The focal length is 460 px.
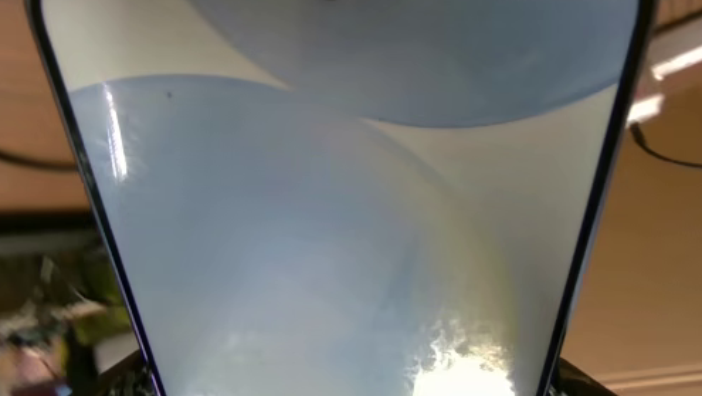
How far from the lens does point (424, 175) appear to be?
6.5 centimetres

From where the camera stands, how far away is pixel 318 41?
0.057m

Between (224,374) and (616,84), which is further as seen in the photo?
(224,374)

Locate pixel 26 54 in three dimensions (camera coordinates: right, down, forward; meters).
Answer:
(-0.128, -0.057, 0.184)

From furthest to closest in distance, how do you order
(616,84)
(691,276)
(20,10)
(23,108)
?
(691,276) → (23,108) → (20,10) → (616,84)

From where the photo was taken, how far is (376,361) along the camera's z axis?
8.2 cm

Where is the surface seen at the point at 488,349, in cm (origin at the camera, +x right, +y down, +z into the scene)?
(2.4, 2.6, 7.9)

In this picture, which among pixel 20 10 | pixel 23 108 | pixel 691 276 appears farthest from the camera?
pixel 691 276

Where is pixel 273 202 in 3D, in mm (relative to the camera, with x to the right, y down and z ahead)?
(-11, 1, 68)

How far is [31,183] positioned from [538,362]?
341 millimetres

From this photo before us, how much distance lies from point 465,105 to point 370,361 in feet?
0.157

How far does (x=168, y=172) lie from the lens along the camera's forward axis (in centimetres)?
6.7

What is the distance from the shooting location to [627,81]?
0.189 feet

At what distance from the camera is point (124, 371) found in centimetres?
7.9

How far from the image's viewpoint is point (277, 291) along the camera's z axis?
0.248 feet

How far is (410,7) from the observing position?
55 millimetres

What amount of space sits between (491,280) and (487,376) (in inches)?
0.85

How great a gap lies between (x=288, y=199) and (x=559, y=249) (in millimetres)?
42

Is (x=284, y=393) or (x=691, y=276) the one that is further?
(x=691, y=276)

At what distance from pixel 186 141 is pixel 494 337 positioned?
58 millimetres

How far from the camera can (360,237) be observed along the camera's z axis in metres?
0.070

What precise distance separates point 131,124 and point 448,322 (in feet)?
0.189
